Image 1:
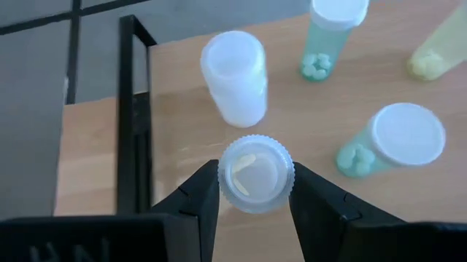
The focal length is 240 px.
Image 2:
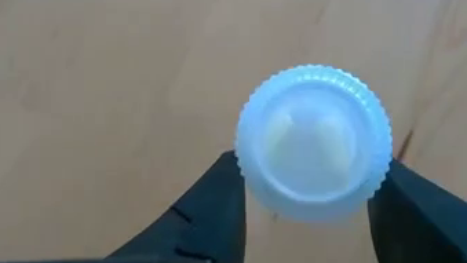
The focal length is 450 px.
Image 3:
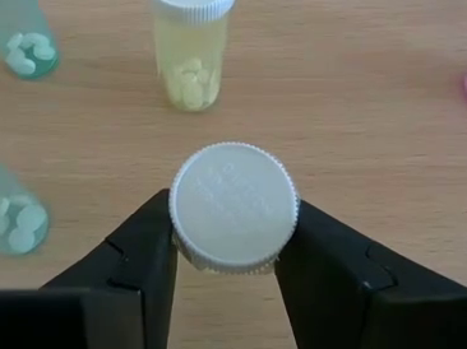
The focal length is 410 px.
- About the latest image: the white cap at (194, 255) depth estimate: 0.085 m
